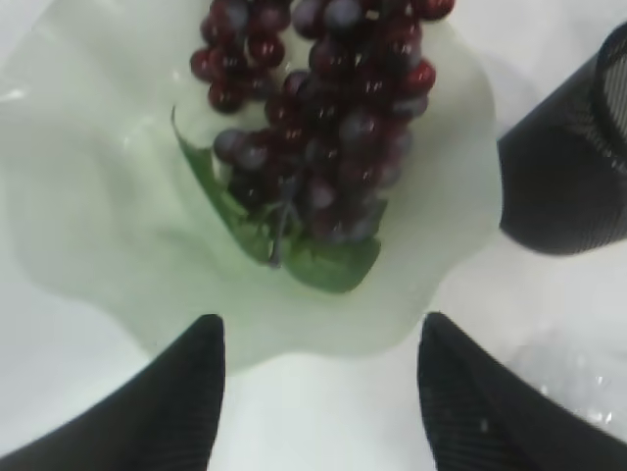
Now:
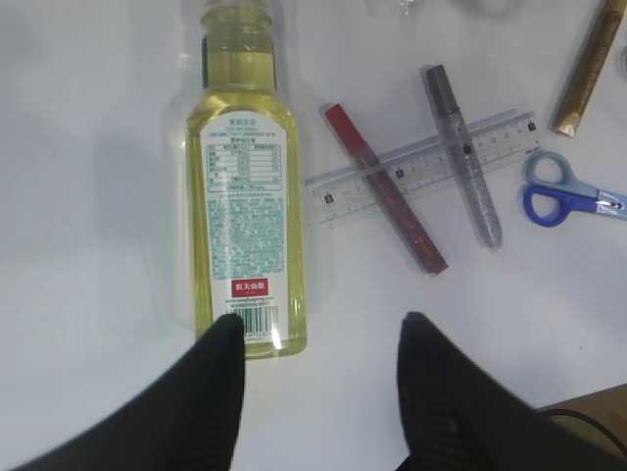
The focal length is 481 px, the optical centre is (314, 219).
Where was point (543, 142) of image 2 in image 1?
out of view
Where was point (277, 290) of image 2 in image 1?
out of view
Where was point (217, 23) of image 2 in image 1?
out of view
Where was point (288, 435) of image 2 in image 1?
out of view
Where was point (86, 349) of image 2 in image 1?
out of view
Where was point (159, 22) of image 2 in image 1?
out of view
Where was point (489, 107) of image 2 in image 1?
out of view
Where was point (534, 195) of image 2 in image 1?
out of view
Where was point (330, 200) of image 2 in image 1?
out of view
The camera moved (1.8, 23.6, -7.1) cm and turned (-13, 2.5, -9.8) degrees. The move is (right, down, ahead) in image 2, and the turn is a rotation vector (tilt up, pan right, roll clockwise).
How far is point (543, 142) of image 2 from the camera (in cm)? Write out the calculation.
In image 1: out of view, so can't triangulate
Depth by eye: about 34.8 cm
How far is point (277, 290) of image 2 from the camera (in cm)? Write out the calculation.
In image 1: out of view, so can't triangulate
Depth by eye: about 24.7 cm
